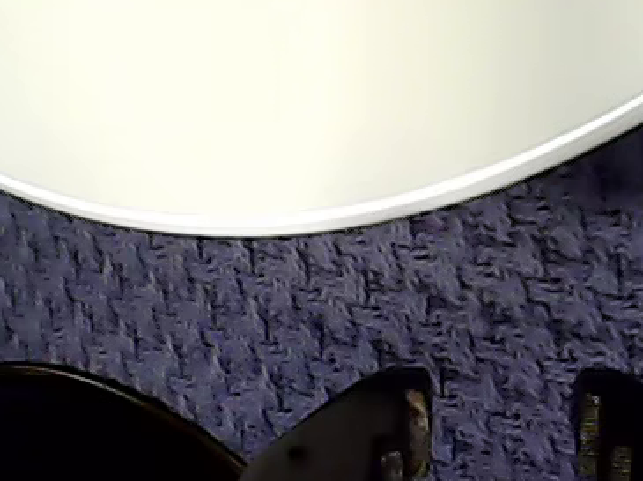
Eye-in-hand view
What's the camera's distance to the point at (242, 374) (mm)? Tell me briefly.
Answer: The range from the camera to the point at (242, 374) is 166 mm.
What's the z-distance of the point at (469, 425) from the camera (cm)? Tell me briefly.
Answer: In camera coordinates, the point at (469, 425) has a depth of 14.3 cm.
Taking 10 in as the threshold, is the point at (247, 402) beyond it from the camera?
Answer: no
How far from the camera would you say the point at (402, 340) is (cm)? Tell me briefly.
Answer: Along the camera's viewing axis, the point at (402, 340) is 14.5 cm out.
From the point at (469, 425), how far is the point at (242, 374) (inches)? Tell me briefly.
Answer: Straight-line distance, the point at (469, 425) to the point at (242, 374): 1.7 in.
